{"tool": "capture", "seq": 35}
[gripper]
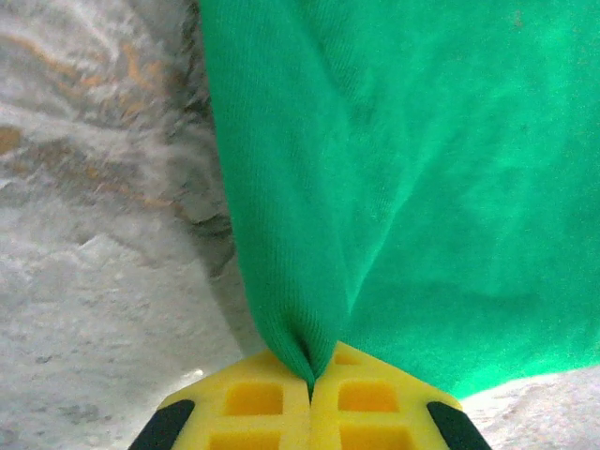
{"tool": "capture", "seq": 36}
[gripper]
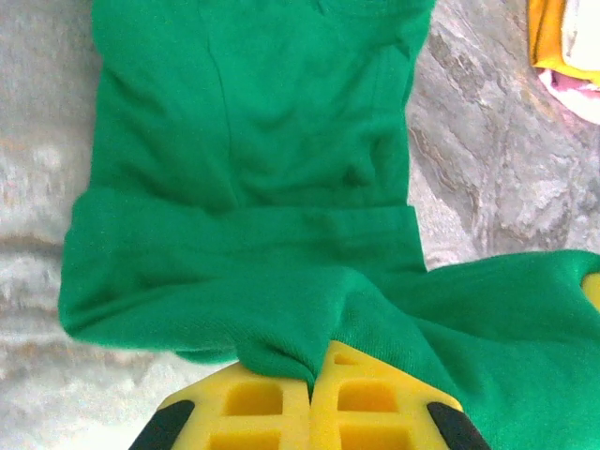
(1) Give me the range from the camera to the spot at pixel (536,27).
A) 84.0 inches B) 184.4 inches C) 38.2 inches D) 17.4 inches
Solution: D)
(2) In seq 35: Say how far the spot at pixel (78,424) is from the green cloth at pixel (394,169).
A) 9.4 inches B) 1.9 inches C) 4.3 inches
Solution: C)
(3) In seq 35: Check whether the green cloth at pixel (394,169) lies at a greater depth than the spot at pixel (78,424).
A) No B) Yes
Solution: B)
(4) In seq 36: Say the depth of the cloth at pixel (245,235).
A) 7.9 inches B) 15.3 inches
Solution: A)
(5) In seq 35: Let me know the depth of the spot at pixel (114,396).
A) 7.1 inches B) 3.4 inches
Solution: B)
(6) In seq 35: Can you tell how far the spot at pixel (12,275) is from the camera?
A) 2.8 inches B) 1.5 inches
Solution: A)
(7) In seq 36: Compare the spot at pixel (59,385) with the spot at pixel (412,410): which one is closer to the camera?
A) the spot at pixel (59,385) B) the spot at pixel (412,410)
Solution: B)
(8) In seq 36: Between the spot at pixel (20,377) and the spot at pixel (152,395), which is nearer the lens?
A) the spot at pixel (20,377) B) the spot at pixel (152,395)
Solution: A)
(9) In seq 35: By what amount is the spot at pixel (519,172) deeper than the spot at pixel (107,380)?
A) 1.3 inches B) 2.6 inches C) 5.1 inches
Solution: B)
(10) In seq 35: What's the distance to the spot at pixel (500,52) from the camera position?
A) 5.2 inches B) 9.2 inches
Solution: A)
